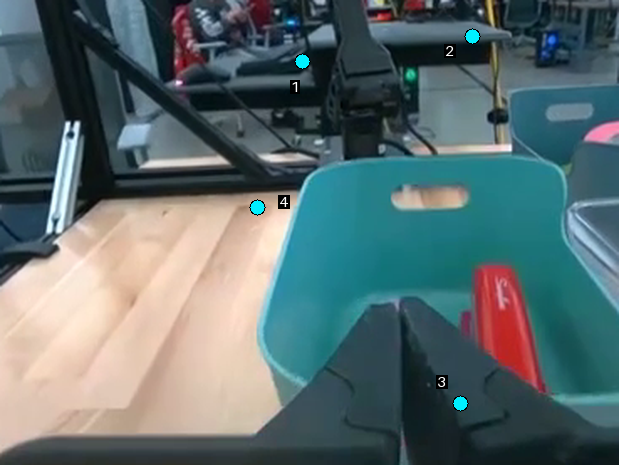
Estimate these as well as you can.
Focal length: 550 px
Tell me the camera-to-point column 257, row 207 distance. 0.678 meters
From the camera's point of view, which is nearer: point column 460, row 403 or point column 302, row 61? Point column 460, row 403
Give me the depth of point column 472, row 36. 1.112 meters
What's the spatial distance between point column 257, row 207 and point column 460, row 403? 0.621 meters
